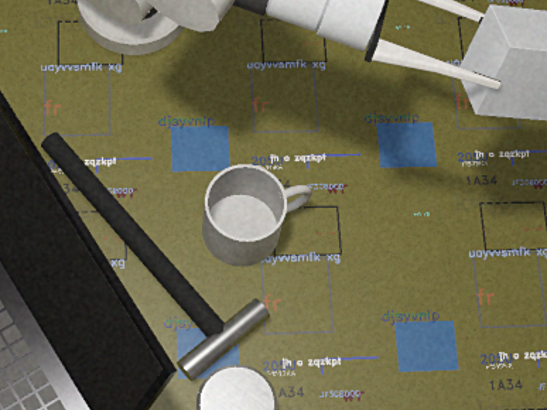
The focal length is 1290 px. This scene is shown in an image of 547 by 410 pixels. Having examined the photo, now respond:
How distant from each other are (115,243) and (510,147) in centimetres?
47.3

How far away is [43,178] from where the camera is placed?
122.9cm

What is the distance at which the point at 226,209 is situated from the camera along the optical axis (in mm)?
1449

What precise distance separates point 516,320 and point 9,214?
566 mm

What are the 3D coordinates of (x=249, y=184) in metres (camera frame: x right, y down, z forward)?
(-0.027, -0.023, 1.426)

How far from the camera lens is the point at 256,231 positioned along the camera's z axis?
144.4 centimetres

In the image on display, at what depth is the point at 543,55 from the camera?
3.724ft

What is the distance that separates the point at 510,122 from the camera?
152.4cm

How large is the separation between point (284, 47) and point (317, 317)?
33.2cm

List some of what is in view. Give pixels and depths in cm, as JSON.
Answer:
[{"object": "hammer", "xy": [160, 266], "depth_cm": 139.7}, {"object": "can", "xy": [236, 405], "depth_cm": 134.1}, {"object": "box", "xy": [527, 62], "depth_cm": 113.8}]

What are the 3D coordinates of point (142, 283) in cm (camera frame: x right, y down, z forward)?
(-14.4, 8.6, 141.5)

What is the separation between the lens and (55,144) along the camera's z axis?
143.6 centimetres

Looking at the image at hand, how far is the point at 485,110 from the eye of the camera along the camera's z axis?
1.172 metres

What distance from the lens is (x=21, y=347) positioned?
1.365 m
